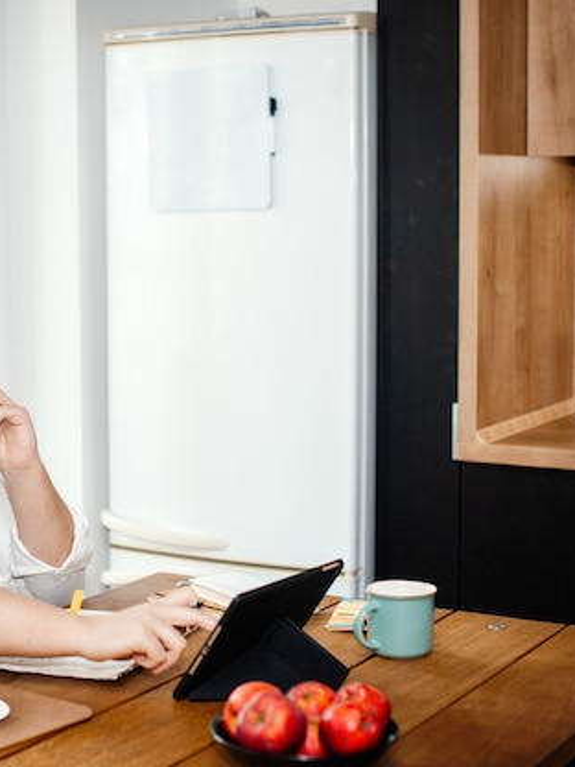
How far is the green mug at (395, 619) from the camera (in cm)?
216.2
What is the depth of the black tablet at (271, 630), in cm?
199.7
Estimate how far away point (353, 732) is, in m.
1.68
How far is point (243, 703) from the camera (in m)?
1.72
